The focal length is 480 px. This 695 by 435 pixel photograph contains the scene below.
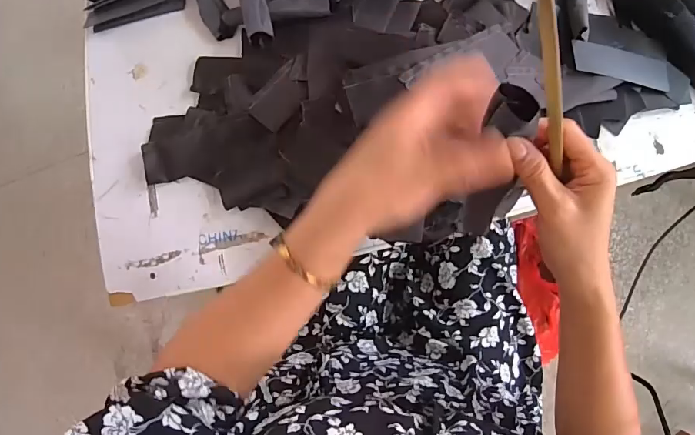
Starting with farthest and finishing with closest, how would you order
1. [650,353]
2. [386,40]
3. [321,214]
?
[650,353] > [386,40] > [321,214]

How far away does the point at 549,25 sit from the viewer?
0.786 ft

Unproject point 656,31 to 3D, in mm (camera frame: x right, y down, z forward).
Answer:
(419, -246, 504)

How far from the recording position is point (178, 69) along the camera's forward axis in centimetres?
57.0

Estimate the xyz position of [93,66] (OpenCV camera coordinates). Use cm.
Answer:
(-36.6, -21.5, 58.7)

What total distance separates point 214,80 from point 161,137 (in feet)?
0.32

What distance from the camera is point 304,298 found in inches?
13.21

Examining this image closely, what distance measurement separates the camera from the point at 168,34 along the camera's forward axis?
0.58 meters

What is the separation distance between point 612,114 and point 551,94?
0.31 m

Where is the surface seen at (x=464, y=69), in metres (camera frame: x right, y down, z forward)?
(0.086, -0.108, 0.328)

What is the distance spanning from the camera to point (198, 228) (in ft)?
1.78

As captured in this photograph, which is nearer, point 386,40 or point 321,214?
point 321,214

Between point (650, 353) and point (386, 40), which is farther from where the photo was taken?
point (650, 353)

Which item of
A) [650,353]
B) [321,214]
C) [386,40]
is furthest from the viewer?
[650,353]

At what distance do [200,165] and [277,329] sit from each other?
26.9 centimetres

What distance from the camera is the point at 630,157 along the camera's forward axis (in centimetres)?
51.4

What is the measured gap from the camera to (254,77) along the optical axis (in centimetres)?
53.7

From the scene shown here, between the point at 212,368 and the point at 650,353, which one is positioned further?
the point at 650,353

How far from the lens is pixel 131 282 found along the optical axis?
1.775 ft

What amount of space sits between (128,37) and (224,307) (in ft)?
1.52

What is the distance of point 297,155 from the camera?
0.50 m

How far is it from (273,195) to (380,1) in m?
0.27

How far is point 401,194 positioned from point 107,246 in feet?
1.40
